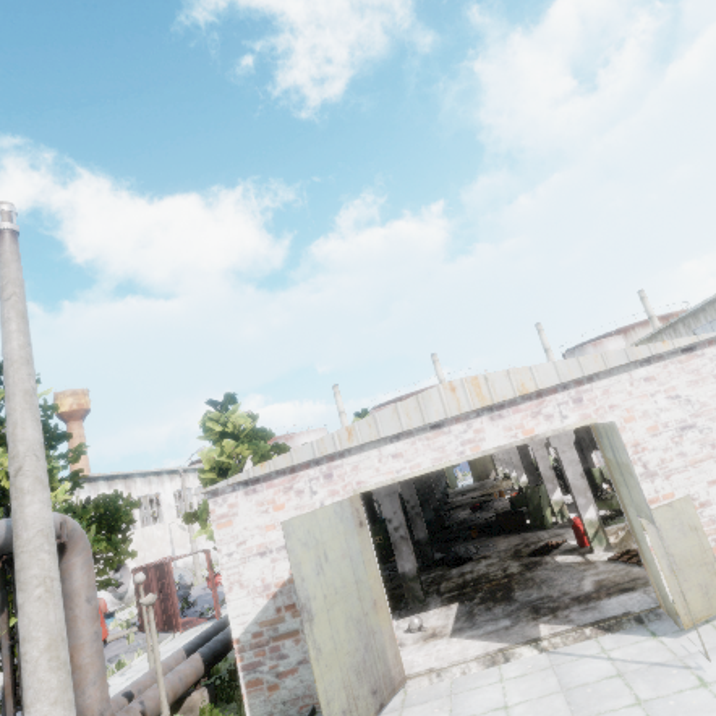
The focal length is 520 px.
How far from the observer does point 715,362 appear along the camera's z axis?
11.1 meters

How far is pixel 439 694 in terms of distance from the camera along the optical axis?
10.5m

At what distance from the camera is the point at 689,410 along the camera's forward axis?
11.1 meters

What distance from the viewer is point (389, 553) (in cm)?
2567

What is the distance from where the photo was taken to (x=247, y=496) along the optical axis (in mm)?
12737

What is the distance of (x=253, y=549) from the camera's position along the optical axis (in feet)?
41.0

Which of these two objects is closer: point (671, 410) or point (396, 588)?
point (671, 410)

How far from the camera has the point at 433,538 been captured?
26781 mm

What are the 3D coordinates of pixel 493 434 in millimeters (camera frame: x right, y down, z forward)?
(3138, 1746, 11844)

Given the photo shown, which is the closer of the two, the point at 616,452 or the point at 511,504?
the point at 616,452

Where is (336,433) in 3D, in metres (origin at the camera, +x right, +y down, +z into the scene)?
(-0.46, 1.72, 12.31)

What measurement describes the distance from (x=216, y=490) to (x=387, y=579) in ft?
39.0

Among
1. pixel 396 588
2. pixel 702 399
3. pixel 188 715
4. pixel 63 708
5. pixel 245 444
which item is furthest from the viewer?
pixel 245 444

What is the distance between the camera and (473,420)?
1198 cm

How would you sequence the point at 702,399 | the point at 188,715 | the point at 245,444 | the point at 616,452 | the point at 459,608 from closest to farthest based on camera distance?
the point at 616,452, the point at 702,399, the point at 188,715, the point at 459,608, the point at 245,444

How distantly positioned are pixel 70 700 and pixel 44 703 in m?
0.26

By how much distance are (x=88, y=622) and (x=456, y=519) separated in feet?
84.5

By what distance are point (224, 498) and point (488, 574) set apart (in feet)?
32.1

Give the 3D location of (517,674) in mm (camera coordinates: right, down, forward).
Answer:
(3089, 6009, 10196)

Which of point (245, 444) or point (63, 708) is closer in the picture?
point (63, 708)

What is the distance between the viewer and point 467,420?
1201 centimetres

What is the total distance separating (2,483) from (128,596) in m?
35.7

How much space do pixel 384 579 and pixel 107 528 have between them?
12.4 m
